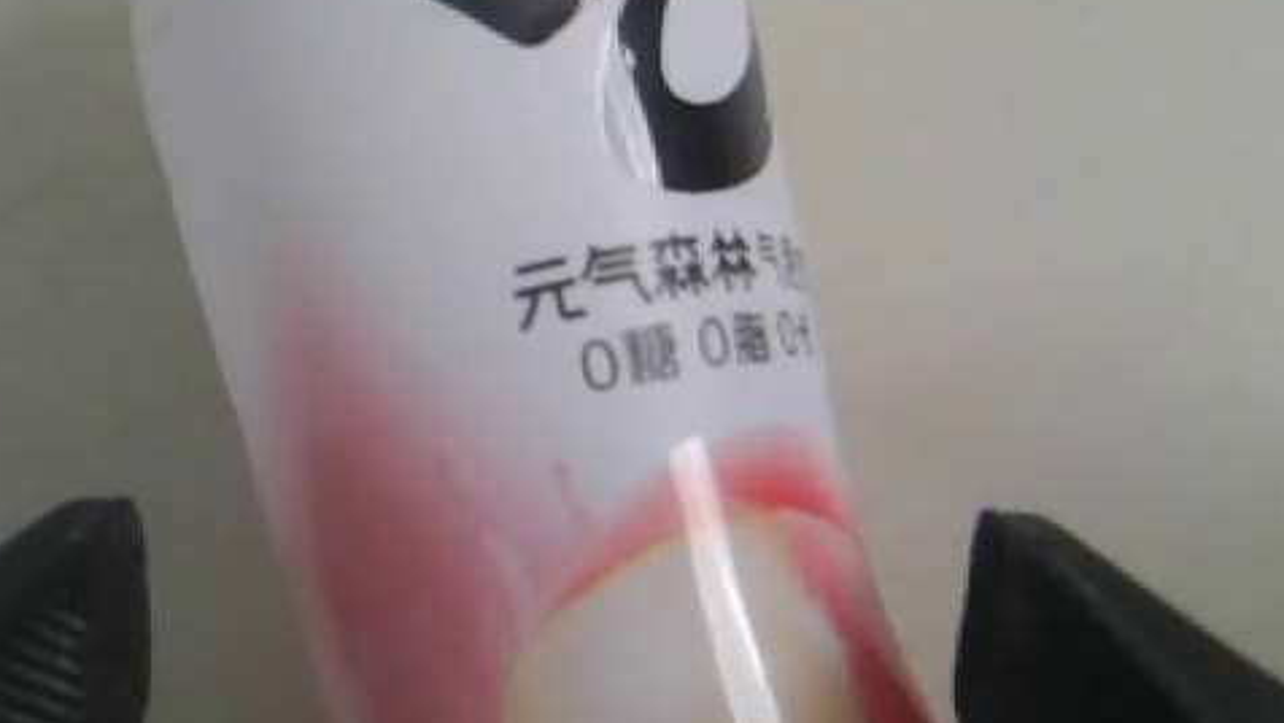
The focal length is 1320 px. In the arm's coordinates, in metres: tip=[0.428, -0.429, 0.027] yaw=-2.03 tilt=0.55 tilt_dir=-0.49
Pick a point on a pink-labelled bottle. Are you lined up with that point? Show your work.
Pink-labelled bottle: pixel (449, 52)
Where the gripper would land: (575, 601)
Error right in the picture ≈ -0.011 m
Error up in the picture ≈ 0.046 m
Picture right, in the arm's axes = (cos(yaw), sin(yaw)) = (cos(-2.03), sin(-2.03)) = (-0.443, -0.896)
Picture up, in the arm's axes = (-sin(yaw), cos(yaw)) = (0.896, -0.443)
Move = error right × picture right + error up × picture up = -0.011 × (-0.443, -0.896) + 0.046 × (0.896, -0.443) = (0.046, -0.011) m
Goal = tip + move = (0.428, -0.429) + (0.046, -0.011) = (0.474, -0.440) m
Distance to move = √(0.046² + (-0.011)²) = 0.047 m
Lined up (within 0.02 m)? 0.047 ≥ 0.02, so no
